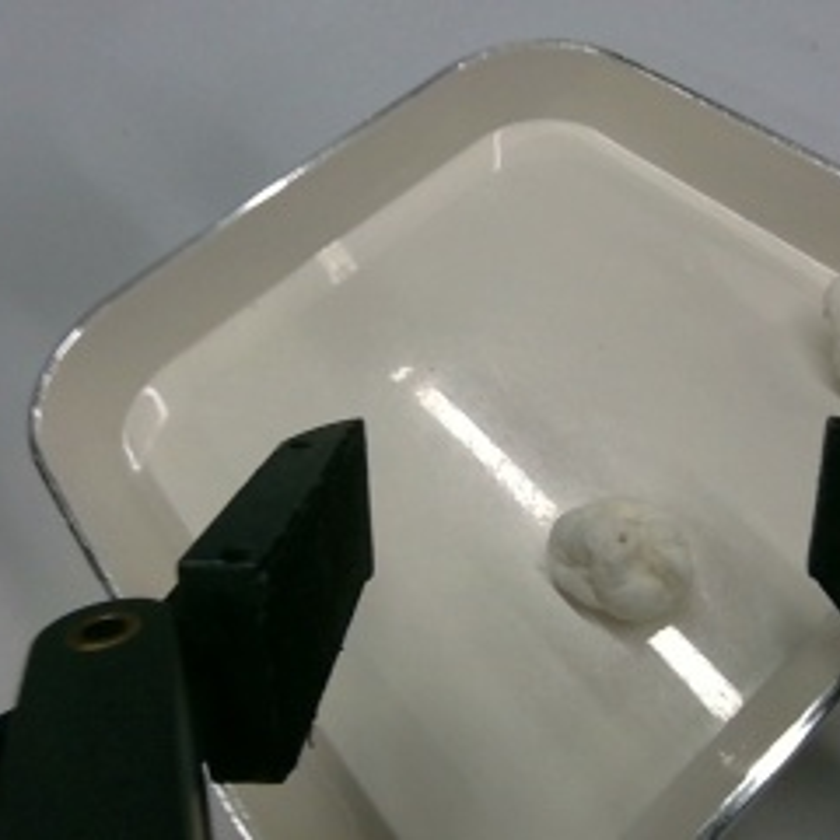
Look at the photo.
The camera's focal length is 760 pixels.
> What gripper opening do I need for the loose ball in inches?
0.9 inches
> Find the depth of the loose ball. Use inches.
4.6 inches
